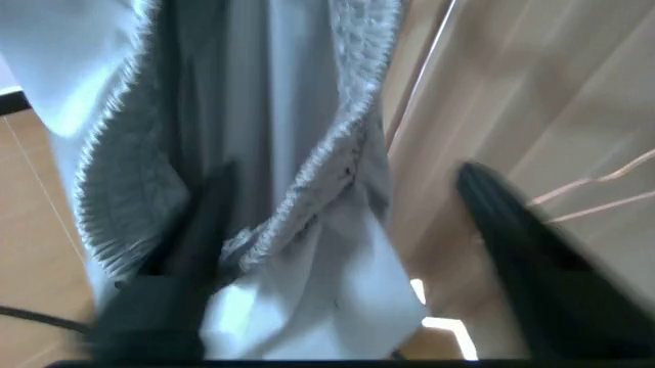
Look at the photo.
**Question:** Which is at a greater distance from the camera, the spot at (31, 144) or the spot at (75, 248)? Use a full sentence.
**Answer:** Measured from the camera, the farther of the spot at (31, 144) and the spot at (75, 248) is the spot at (31, 144).

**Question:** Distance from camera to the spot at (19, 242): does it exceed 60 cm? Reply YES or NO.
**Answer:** YES

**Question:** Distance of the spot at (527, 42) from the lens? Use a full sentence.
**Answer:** Judging by eye, the spot at (527, 42) is 48.2 cm from the camera.

